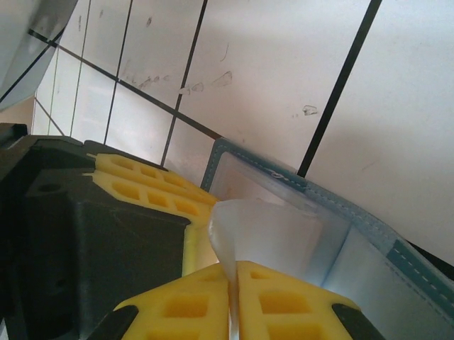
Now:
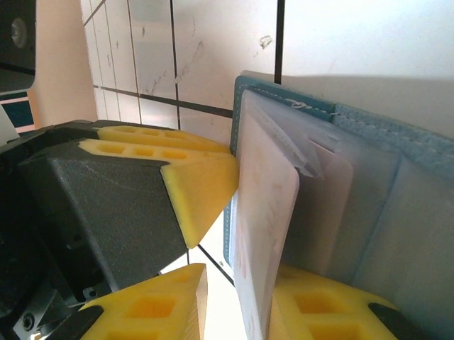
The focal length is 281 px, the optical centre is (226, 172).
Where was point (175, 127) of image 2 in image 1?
[163, 134]
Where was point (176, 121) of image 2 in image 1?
[167, 130]
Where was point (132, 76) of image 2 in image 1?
[114, 56]
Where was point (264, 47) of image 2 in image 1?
[306, 114]
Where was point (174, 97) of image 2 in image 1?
[172, 105]
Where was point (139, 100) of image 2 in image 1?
[116, 85]
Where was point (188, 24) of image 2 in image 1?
[218, 47]
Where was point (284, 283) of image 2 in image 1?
on the gripper
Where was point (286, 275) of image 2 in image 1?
on the gripper
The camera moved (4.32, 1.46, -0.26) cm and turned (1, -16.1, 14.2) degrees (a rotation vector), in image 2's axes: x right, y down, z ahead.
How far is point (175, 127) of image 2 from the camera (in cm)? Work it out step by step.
Same point in image 1: (163, 134)
Lens distortion: small
Corrected for the turn = (163, 134) rotated by (-1, 16.1, -14.2) degrees = (236, 146)
Shift in x = 236 − 175 = 61 px
Pixels from centre = 236 − 226 = 10 px
Depth = (focal length × move right − pixels from centre × move ahead) / shift = (281 × 4.32 − 10 × (-0.26)) / 61 = (1213.92 − (-2.6)) / 61 = 1216.52 / 61 = 19.9 cm
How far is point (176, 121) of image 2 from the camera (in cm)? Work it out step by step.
Same point in image 1: (167, 130)
Lens distortion: small
Corrected for the turn = (167, 130) rotated by (-1, 16.1, -14.2) degrees = (238, 142)
Shift in x = 238 − 176 = 62 px
Pixels from centre = 238 − 226 = 12 px
Depth = (focal length × move right − pixels from centre × move ahead) / shift = (281 × 4.32 − 12 × (-0.26)) / 62 = (1213.92 − (-3.12)) / 62 = 1217.04 / 62 = 19.6 cm
